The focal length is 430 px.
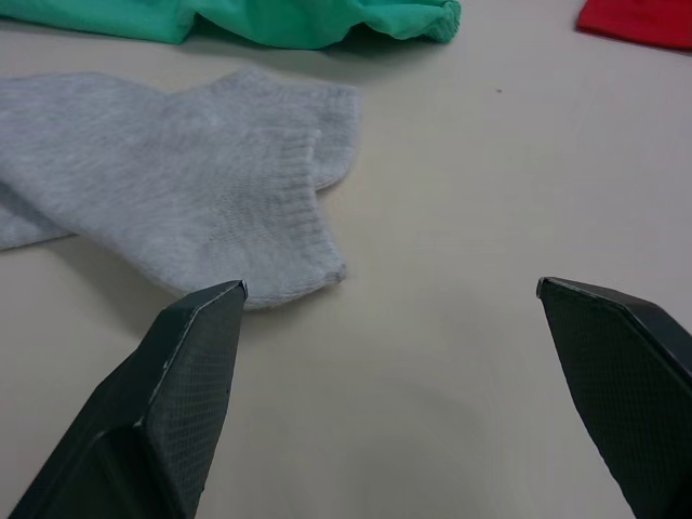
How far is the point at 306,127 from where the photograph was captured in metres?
0.20

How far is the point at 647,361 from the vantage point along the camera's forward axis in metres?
0.07

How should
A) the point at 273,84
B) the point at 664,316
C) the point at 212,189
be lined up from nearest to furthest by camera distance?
the point at 664,316, the point at 212,189, the point at 273,84

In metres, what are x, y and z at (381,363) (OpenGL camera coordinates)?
(0.010, -0.029, -0.120)

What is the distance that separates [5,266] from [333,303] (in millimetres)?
114

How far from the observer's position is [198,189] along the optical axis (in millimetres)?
160

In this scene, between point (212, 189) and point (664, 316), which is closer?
point (664, 316)

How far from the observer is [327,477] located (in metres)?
0.10

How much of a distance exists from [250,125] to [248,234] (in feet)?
0.24

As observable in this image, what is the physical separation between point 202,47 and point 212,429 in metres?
0.26

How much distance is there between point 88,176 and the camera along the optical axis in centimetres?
16.8

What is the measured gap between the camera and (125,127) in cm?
19.4

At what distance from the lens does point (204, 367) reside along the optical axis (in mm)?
74

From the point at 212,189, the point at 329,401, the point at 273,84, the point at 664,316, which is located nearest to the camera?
the point at 664,316

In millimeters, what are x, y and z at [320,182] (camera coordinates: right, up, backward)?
(-10, 30, -168)

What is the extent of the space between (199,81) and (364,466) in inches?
8.43

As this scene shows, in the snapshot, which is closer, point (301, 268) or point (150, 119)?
point (301, 268)

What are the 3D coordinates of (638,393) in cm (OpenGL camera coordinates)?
(4.6, -2.1, -6.7)

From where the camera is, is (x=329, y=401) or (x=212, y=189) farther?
(x=212, y=189)

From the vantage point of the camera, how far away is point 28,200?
163 mm

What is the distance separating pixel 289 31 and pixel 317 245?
0.602 ft

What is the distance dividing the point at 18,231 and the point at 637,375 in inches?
7.40

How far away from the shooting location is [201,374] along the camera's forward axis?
0.237 feet
